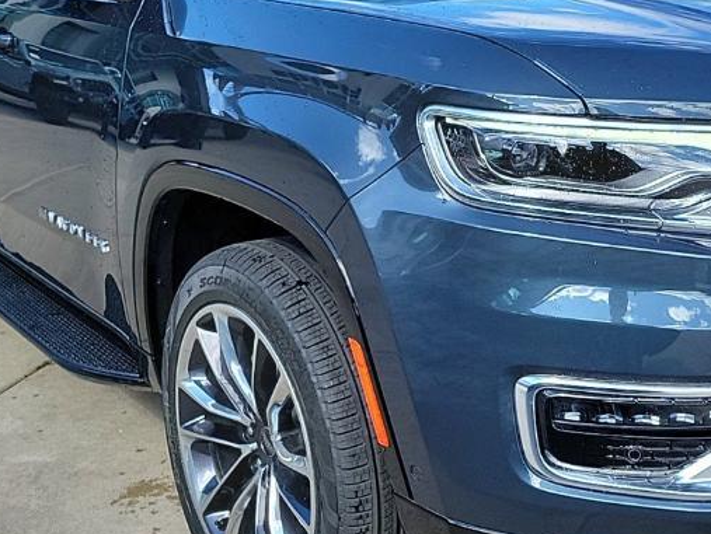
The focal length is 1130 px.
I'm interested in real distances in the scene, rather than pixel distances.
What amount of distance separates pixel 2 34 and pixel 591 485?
2391 mm

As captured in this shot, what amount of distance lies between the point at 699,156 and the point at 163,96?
1262mm

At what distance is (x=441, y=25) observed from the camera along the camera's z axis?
1987 mm

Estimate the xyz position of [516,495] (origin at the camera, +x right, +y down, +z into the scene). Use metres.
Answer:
(0.27, 0.38, 1.87)

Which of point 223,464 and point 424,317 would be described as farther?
point 223,464

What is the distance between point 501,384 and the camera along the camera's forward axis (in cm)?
182

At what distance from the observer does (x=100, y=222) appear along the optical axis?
2.95 m

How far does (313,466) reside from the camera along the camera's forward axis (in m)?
2.22

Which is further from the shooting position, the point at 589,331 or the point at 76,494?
the point at 76,494

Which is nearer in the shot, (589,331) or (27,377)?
(589,331)

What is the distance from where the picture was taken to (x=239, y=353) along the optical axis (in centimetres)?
246

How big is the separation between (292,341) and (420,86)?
58 centimetres

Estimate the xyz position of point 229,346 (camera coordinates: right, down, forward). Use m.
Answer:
(-0.27, 0.17, 2.48)

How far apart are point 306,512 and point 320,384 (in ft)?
1.19

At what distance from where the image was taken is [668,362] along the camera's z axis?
176cm

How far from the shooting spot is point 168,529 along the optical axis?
3.09 metres

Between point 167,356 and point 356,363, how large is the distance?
0.78 metres

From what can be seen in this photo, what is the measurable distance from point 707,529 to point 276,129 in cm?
106

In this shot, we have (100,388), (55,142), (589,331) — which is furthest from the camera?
(100,388)

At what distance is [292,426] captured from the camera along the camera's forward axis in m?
2.36

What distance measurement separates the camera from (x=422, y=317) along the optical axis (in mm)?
1873

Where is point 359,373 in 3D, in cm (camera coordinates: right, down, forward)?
(1, 19, 205)

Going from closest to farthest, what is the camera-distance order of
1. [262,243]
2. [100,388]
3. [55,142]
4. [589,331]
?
[589,331], [262,243], [55,142], [100,388]
